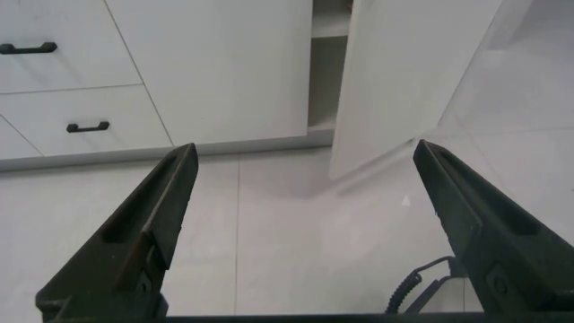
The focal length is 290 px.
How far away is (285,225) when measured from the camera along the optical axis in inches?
31.81

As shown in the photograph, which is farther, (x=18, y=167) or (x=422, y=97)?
(x=18, y=167)

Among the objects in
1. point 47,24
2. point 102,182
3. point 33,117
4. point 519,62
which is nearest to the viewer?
point 47,24

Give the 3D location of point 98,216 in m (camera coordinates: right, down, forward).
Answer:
(-0.534, 0.144, 0.835)

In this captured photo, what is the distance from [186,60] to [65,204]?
59.0cm

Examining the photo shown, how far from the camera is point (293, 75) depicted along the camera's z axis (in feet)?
2.32

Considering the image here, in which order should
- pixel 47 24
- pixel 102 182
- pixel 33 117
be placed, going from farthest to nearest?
1. pixel 102 182
2. pixel 33 117
3. pixel 47 24

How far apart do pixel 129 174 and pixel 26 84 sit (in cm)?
34.9

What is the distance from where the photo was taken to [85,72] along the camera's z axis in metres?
0.65

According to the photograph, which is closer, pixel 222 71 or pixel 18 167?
pixel 222 71

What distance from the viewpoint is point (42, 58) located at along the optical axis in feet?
2.04

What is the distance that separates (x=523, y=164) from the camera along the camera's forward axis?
92.9 cm

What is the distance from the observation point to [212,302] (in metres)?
0.69

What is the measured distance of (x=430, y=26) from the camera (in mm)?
591

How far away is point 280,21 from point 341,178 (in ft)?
1.59

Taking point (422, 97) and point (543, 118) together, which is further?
point (543, 118)

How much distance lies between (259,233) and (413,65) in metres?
0.56

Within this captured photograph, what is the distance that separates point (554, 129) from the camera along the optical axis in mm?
1026

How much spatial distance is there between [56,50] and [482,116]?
129.2 centimetres

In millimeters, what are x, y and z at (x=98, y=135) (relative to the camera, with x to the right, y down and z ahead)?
(-509, -85, 796)

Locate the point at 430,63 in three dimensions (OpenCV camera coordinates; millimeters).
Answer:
(331, -236, 668)

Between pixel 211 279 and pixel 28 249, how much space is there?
51.2 centimetres

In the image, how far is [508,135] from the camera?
39.81 inches
